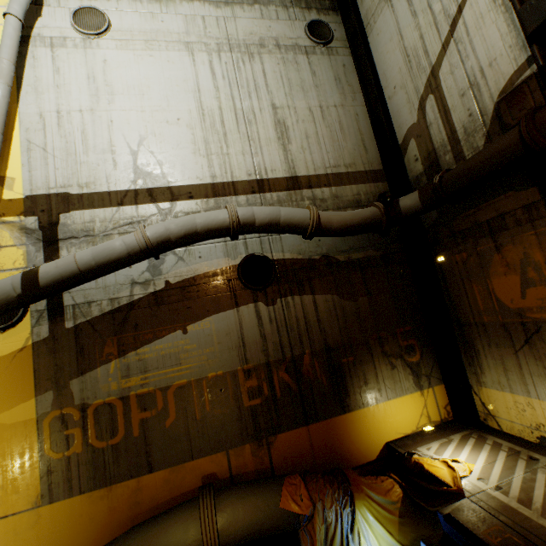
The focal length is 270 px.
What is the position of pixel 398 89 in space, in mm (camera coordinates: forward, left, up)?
(6508, -3000, 4383)

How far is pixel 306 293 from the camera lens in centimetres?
608

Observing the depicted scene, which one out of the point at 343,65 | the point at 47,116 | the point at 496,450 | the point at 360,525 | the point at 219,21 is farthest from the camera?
the point at 343,65

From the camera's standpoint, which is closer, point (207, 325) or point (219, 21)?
point (207, 325)

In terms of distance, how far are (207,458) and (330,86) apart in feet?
30.1

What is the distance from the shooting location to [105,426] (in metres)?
4.86

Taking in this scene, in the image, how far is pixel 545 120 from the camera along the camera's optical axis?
11.0ft

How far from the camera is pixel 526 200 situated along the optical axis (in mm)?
4348

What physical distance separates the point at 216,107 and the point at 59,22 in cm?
386

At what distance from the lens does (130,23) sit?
6.50 metres

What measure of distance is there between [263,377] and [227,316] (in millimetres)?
1444

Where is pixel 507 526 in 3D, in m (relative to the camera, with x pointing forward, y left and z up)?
(3.33, -2.86, -3.10)

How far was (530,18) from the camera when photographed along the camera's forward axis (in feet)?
12.4

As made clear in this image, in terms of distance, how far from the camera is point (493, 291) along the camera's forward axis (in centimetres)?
509

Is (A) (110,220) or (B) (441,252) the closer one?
(A) (110,220)

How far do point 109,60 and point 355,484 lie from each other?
32.5 feet

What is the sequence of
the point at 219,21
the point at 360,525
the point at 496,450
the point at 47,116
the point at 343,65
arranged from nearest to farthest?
the point at 360,525, the point at 496,450, the point at 47,116, the point at 219,21, the point at 343,65

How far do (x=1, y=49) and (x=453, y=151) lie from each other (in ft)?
29.4

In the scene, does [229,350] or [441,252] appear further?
[441,252]

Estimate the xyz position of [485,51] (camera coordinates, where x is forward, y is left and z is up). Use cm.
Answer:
(459, -356, 372)

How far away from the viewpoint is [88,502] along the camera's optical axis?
461 cm

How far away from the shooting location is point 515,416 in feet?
16.6

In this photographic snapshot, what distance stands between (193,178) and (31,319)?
13.4ft
